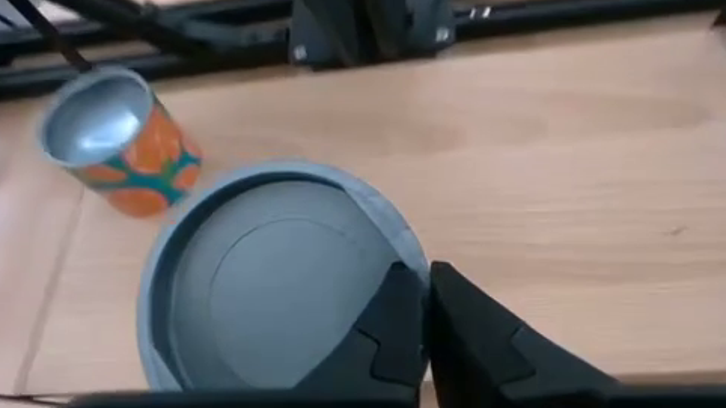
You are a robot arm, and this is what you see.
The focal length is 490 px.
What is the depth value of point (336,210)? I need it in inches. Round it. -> 4 in
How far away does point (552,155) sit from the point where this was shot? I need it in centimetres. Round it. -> 27 cm
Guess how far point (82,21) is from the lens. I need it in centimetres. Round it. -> 47 cm
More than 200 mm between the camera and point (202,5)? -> yes
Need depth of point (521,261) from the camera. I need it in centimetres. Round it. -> 24 cm
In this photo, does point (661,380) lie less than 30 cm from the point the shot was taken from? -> yes
